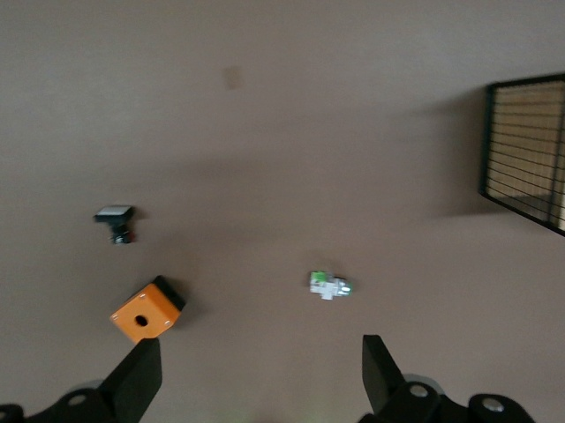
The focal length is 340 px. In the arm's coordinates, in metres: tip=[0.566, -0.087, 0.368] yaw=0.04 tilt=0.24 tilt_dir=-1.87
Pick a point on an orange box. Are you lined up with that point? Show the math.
Orange box: pixel (147, 310)
Going straight down, the gripper lands at: (297, 180)
Offset right in the picture ≈ -0.235 m
Offset up in the picture ≈ -0.193 m
Picture right, in the arm's axes = (cos(yaw), sin(yaw)) = (cos(0.04), sin(0.04)) = (0.999, 0.040)
Picture up, in the arm's axes = (-sin(yaw), cos(yaw)) = (-0.040, 0.999)
Move = offset right × picture right + offset up × picture up = -0.235 × (0.999, 0.040) + (-0.193) × (-0.040, 0.999) = (-0.227, -0.202) m
New position = tip + move = (0.566, -0.087) + (-0.227, -0.202) = (0.339, -0.289) m
Length of the move = √((-0.227)² + (-0.202)²) = 0.304 m
Lined up (within 0.02 m)? 0.304 ≥ 0.02, so no
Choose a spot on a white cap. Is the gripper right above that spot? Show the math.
White cap: pixel (116, 219)
Going straight down, the gripper lands at: (297, 180)
Offset right in the picture ≈ -0.281 m
Offset up in the picture ≈ -0.054 m
Picture right, in the arm's axes = (cos(yaw), sin(yaw)) = (cos(0.04), sin(0.04)) = (0.999, 0.040)
Picture up, in the arm's axes = (-sin(yaw), cos(yaw)) = (-0.040, 0.999)
Move = offset right × picture right + offset up × picture up = -0.281 × (0.999, 0.040) + (-0.054) × (-0.040, 0.999) = (-0.279, -0.065) m
New position = tip + move = (0.566, -0.087) + (-0.279, -0.065) = (0.287, -0.152) m
Length of the move = √((-0.279)² + (-0.065)²) = 0.286 m
Lined up (within 0.02 m)? 0.286 ≥ 0.02, so no
